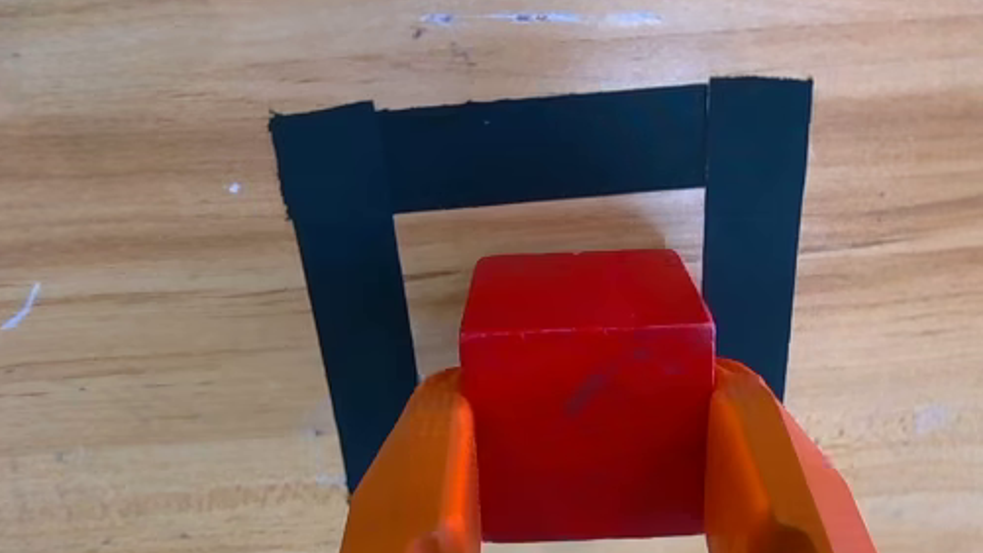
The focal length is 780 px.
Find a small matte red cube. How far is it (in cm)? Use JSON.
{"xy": [583, 387], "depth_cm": 12.4}
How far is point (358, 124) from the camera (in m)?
0.146
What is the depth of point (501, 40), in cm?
14.0
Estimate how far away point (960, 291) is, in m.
0.166
